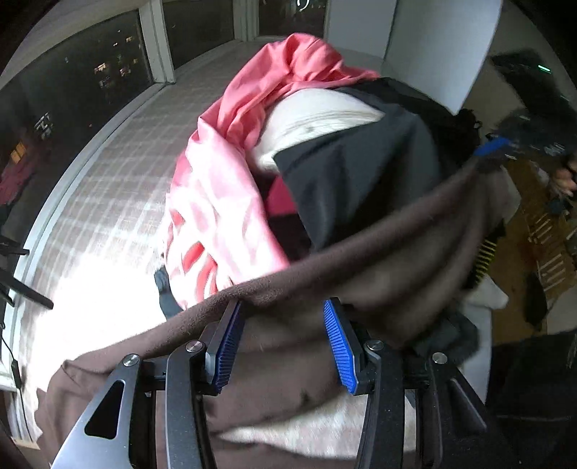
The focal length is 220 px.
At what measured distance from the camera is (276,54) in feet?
0.626

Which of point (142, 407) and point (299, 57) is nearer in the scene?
point (142, 407)

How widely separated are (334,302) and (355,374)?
0.043 meters

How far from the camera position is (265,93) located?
196 mm

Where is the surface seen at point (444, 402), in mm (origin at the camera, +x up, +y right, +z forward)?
(-45, 45, 39)

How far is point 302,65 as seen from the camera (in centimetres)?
19.5

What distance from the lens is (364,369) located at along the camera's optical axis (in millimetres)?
62

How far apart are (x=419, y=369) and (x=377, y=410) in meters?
0.028

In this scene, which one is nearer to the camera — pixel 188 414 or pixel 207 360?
pixel 188 414

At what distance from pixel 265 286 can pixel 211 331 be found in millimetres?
33

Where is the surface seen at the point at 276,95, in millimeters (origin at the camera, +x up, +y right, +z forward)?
(161, -11, 202)

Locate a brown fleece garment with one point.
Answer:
(396, 252)

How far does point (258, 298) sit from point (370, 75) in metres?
0.293

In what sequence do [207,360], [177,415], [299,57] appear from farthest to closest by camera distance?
[299,57] > [207,360] > [177,415]

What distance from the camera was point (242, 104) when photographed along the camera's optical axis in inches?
7.59

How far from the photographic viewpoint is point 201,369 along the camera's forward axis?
0.064 m

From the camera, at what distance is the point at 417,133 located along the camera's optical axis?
0.384 feet

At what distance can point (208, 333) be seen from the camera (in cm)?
8.1
